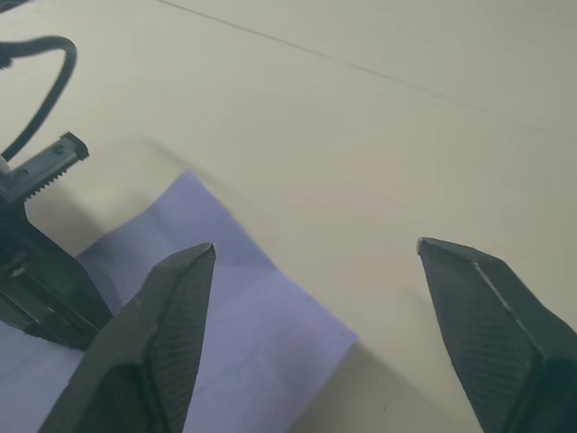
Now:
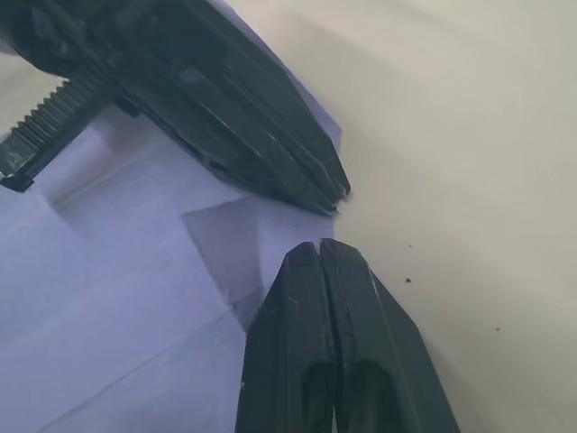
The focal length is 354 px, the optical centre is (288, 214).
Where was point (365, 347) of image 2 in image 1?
on the gripper
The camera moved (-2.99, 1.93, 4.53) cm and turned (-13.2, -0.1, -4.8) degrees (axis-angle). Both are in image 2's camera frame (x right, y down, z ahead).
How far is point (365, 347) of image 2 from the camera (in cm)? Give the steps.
Same point in image 1: it moves with the camera, so can't triangulate
Estimated depth ~ 5.8 cm
